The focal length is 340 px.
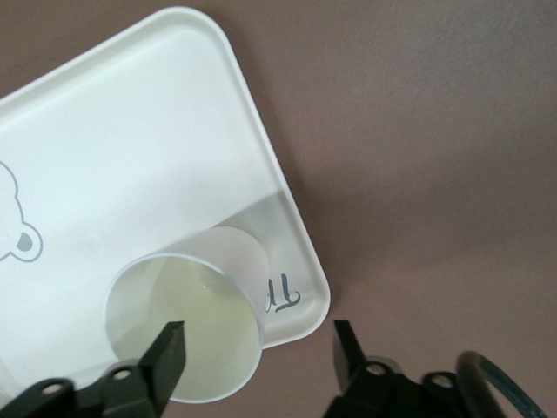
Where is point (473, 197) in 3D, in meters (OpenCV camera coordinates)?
(0.118, -0.008, 0.205)

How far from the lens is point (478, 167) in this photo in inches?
7.90

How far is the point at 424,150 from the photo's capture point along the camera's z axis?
0.20 metres

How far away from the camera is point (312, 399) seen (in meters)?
0.25

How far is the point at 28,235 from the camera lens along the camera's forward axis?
0.801 feet

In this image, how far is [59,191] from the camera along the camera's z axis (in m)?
0.23

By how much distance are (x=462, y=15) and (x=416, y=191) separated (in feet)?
0.33

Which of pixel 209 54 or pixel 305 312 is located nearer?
pixel 209 54

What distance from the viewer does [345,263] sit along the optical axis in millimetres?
224

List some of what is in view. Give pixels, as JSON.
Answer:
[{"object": "cup", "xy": [187, 326]}]

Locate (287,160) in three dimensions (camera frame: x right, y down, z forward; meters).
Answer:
(0.004, -0.031, 0.213)

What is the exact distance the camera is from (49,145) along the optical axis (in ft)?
0.74

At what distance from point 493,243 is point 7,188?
1.086 ft

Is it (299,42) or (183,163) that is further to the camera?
(183,163)

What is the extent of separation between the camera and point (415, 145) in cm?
20.2

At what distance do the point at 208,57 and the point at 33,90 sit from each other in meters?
0.12

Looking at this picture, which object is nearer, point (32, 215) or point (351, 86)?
point (351, 86)

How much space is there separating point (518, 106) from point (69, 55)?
27.7 cm
